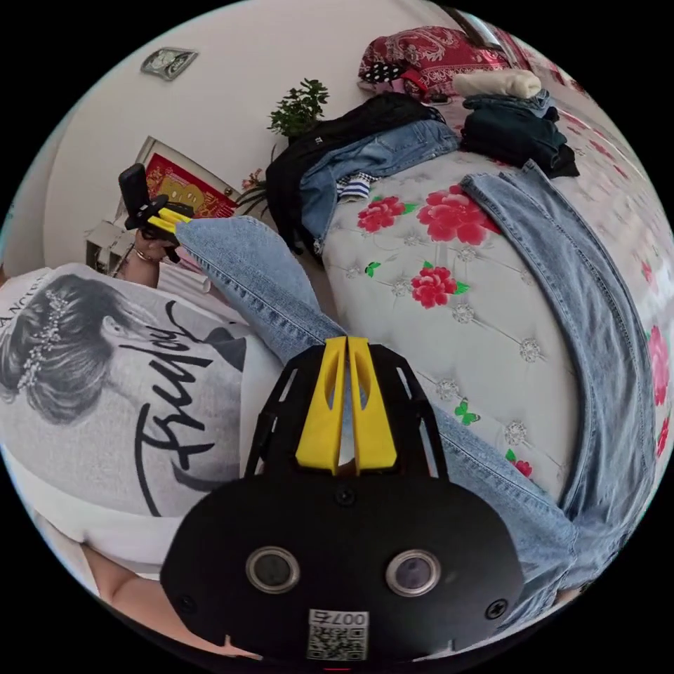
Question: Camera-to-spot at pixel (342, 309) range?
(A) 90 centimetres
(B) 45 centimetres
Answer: (B)

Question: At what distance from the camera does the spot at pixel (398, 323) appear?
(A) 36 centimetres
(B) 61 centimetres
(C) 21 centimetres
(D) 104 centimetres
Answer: (A)

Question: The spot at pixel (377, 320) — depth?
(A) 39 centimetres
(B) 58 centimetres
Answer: (A)

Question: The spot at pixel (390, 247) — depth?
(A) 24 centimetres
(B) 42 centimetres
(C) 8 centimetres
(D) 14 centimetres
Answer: (B)

